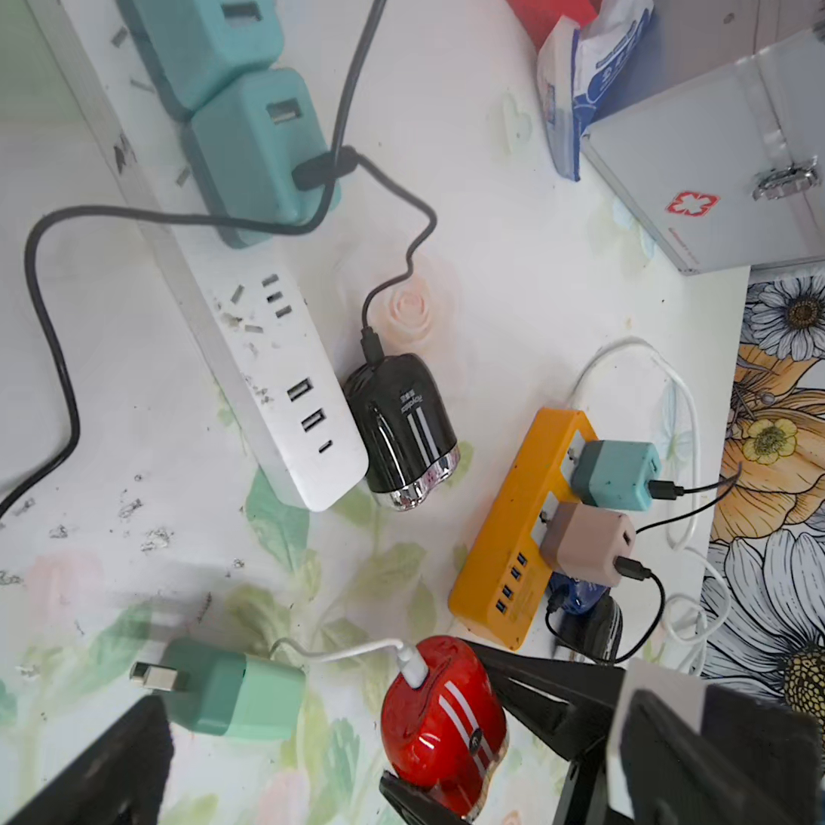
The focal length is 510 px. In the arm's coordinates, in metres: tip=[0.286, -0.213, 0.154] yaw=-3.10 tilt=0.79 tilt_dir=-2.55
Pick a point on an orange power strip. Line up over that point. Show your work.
Orange power strip: pixel (508, 548)
Where the gripper would land: (164, 544)
Offset right in the image ≈ 0.199 m
Offset up in the image ≈ -0.036 m
Image right, in the arm's axes = (cos(yaw), sin(yaw)) = (cos(-3.10), sin(-3.10)) = (-0.999, -0.042)
Image up, in the arm's axes = (-sin(yaw), cos(yaw)) = (0.042, -0.999)
Move = offset right × image right + offset up × image up = 0.199 × (-0.999, -0.042) + (-0.036) × (0.042, -0.999) = (-0.200, 0.028) m
Goal = tip + move = (0.286, -0.213) + (-0.200, 0.028) = (0.086, -0.185) m
Distance to move = √((-0.200)² + 0.028²) = 0.202 m
Lined up already (within 0.02 m)? 0.202 ≥ 0.02, so no
